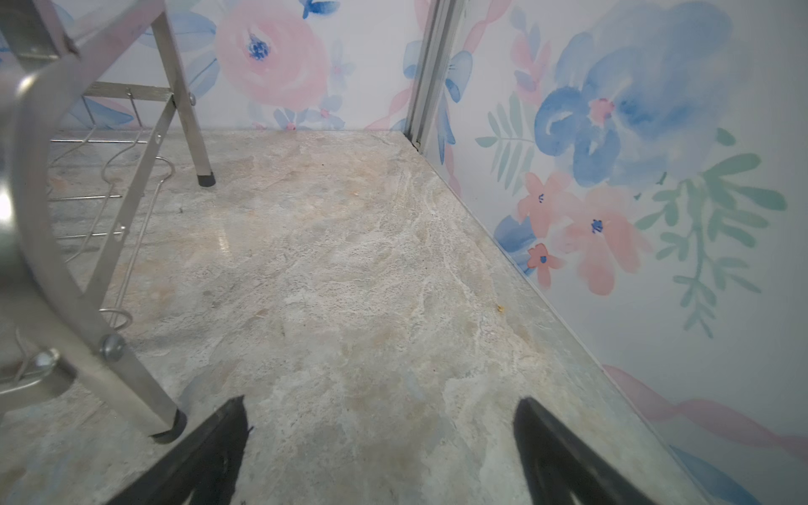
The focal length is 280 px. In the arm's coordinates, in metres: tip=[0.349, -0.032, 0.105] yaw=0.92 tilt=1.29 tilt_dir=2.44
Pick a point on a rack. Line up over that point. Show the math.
Rack: at (131, 384)
Going straight down, the gripper lands at: (353, 479)
Error right in the picture ≈ -0.100 m
Error up in the picture ≈ 0.018 m
Picture right, in the arm's axes = (cos(yaw), sin(yaw)) = (cos(0.92), sin(0.92)) = (0.606, 0.796)
Picture up, in the arm's axes = (-sin(yaw), cos(yaw)) = (-0.796, 0.606)
Move = error right × picture right + error up × picture up = -0.100 × (0.606, 0.796) + 0.018 × (-0.796, 0.606) = (-0.075, -0.069) m
Goal = tip + move = (0.349, -0.032) + (-0.075, -0.069) = (0.274, -0.101) m
Length of the move = √((-0.075)² + (-0.069)²) = 0.102 m
Already lined up (within 0.02 m)? 0.102 ≥ 0.02, so no
